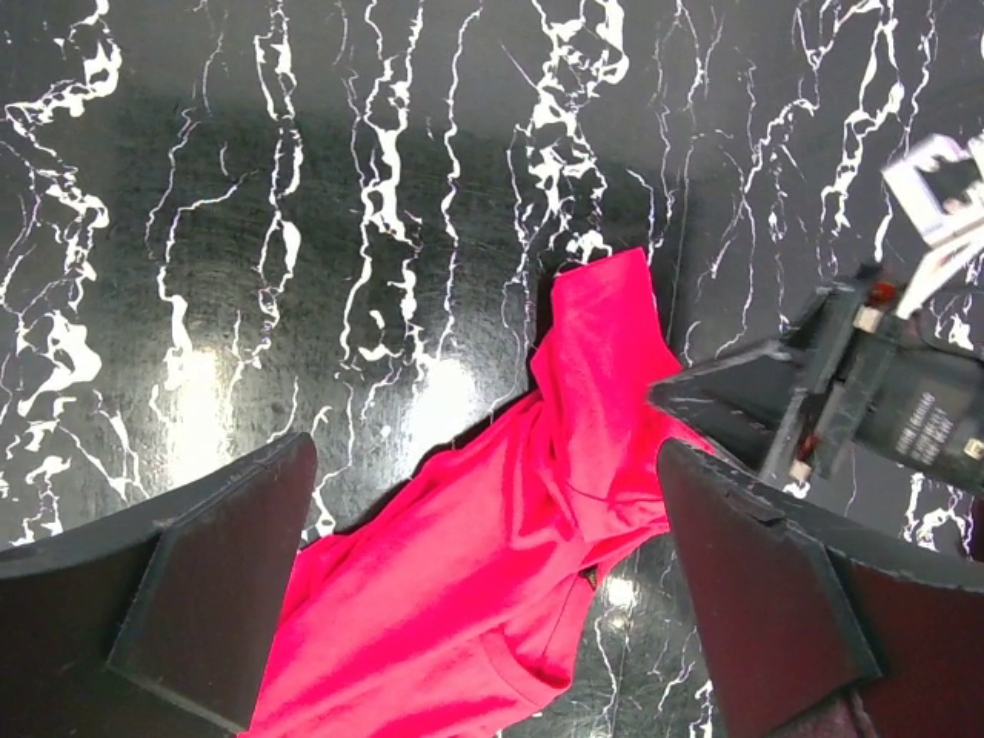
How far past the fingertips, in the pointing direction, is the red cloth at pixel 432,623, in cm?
approx. 3.2 centimeters
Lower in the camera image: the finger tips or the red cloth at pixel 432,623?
the red cloth at pixel 432,623
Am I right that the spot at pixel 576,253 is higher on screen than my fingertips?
yes
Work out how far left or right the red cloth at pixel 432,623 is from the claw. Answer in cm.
left: 3.4 centimeters
